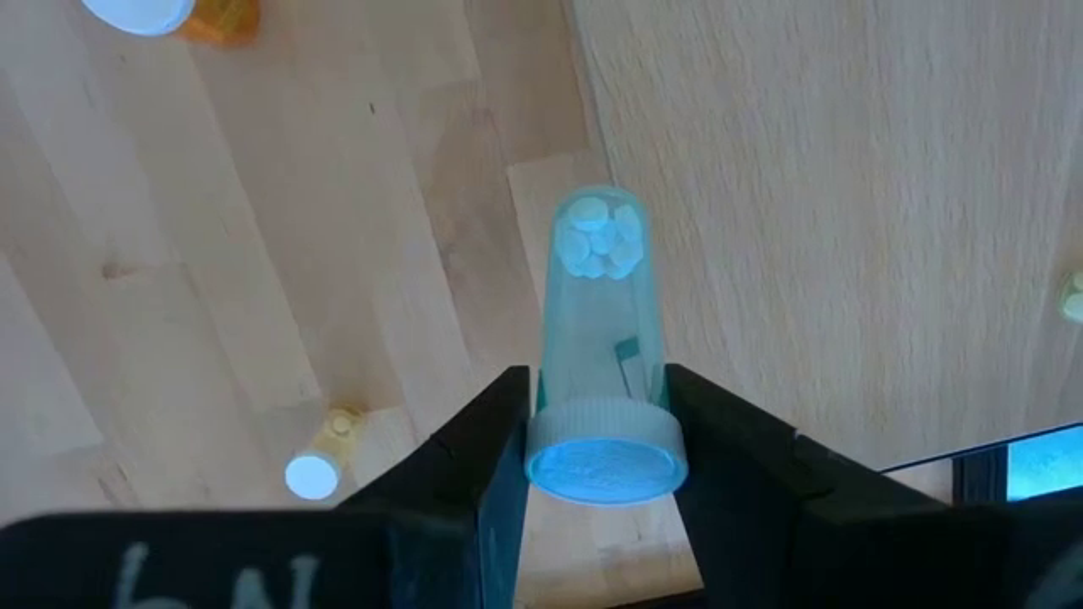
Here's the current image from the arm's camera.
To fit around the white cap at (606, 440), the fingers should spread 2.4 cm.
